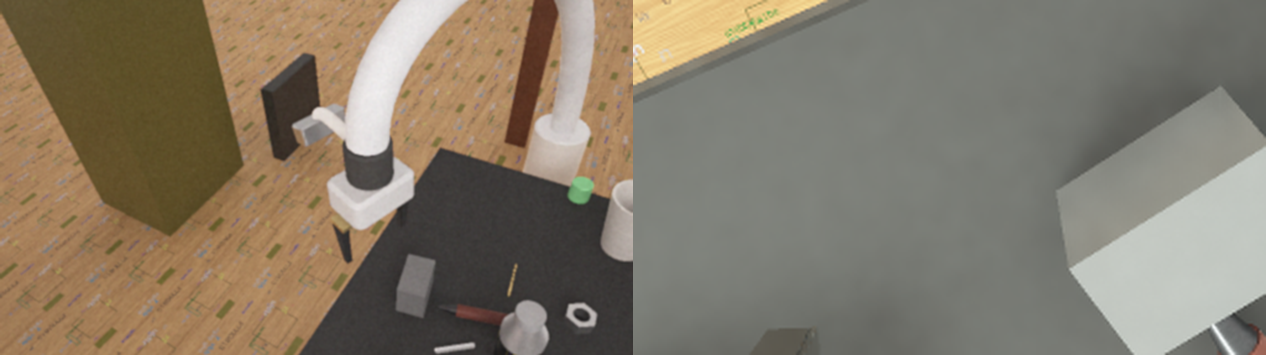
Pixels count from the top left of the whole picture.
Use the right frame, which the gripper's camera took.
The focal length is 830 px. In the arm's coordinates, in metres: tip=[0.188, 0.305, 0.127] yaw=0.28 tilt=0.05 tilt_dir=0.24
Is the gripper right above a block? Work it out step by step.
Block: at (1186, 226)
Going straight down, the gripper lands at: (1023, 102)
Gap right in the image ≈ 0.039 m
Gap up in the image ≈ -0.019 m
Image right, in the arm's axes = (cos(yaw), sin(yaw)) = (cos(0.28), sin(0.28)) = (0.961, 0.276)
Image up, in the arm's axes = (-sin(yaw), cos(yaw)) = (-0.276, 0.961)
Move = gap right × image right + gap up × image up = 0.039 × (0.961, 0.276) + (-0.019) × (-0.276, 0.961) = (0.043, -0.007) m
New position = tip + move = (0.188, 0.305) + (0.043, -0.007) = (0.231, 0.298) m
Distance to move = √(0.043² + (-0.007)²) = 0.044 m
Lined up (within 0.02 m)? 0.044 ≥ 0.02, so no
